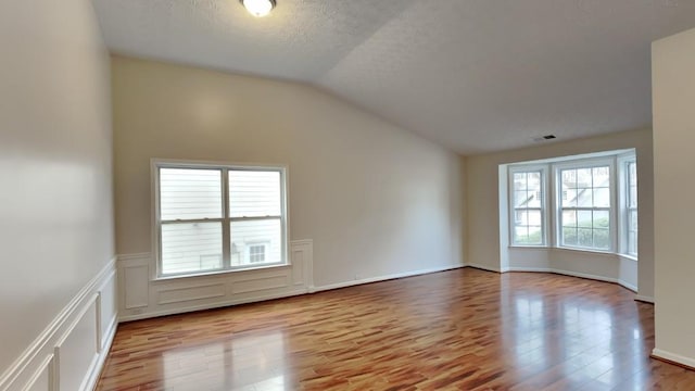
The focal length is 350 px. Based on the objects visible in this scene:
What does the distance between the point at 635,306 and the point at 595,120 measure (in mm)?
2389

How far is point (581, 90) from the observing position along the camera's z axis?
3920 mm

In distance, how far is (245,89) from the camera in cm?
479

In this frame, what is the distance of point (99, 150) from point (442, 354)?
3.62 m

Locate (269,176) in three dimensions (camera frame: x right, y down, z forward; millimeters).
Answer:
(-1121, -274, 4996)

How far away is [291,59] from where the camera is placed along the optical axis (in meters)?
4.28

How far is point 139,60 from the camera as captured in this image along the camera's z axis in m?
4.16

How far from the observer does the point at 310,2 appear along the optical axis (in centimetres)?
308

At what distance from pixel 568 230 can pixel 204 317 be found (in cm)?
610

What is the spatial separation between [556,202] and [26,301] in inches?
278

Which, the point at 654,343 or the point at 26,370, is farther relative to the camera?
the point at 654,343

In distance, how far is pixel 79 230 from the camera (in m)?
2.40

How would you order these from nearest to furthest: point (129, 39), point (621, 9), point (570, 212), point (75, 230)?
point (75, 230), point (621, 9), point (129, 39), point (570, 212)

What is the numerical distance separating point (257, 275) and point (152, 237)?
4.63 ft

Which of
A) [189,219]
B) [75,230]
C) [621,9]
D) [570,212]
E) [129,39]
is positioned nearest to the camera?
[75,230]

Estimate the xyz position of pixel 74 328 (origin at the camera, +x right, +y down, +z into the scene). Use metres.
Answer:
(-1.72, 0.84, 2.18)

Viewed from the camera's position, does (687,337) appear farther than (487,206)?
No

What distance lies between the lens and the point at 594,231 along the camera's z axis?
5.82 meters

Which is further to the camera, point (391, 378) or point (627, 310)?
point (627, 310)

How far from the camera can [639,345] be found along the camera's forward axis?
3.15 m

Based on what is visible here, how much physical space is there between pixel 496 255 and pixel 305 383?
4955mm

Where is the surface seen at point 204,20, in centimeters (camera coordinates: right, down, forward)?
(-138, -170, 335)

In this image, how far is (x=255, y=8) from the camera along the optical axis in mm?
3018
